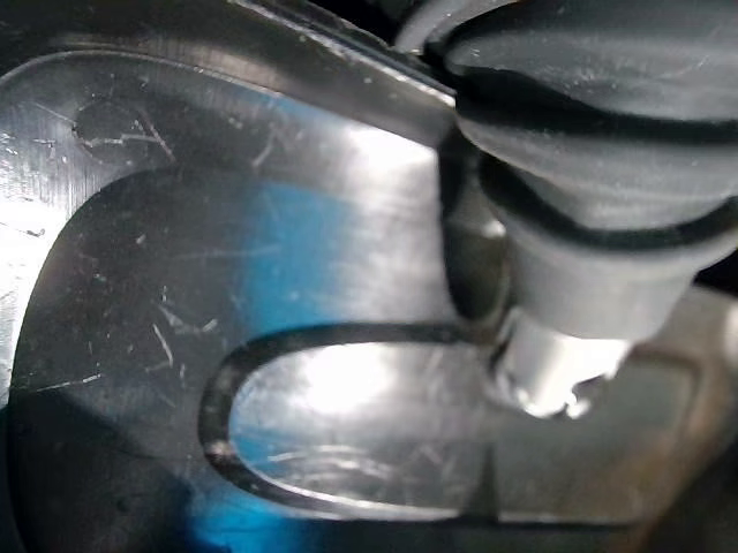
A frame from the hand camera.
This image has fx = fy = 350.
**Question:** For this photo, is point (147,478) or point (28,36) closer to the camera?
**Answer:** point (28,36)

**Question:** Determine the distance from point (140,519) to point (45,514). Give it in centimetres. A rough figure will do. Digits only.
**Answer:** 2

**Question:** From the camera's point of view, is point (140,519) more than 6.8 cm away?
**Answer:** Yep.

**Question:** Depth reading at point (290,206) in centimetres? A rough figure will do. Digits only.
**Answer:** 9

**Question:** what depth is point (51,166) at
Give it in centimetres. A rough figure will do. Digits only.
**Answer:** 7

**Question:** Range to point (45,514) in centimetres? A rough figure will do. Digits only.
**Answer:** 9

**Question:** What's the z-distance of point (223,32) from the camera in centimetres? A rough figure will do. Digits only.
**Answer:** 7

